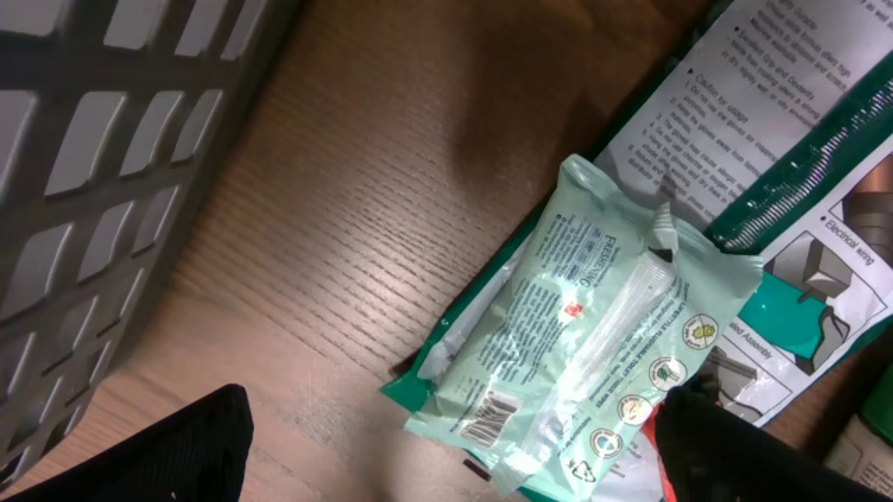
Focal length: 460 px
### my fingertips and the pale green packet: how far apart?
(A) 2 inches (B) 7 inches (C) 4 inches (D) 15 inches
C

